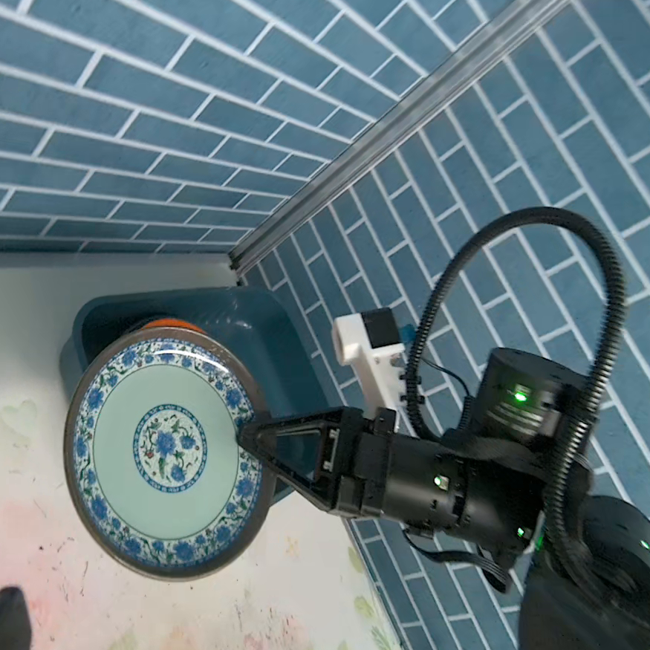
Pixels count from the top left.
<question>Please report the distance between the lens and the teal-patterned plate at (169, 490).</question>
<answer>It's about 325 mm away.</answer>
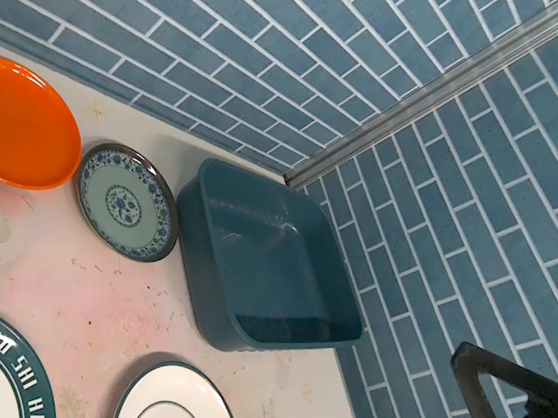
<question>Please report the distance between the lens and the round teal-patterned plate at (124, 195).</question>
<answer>It's about 574 mm away.</answer>
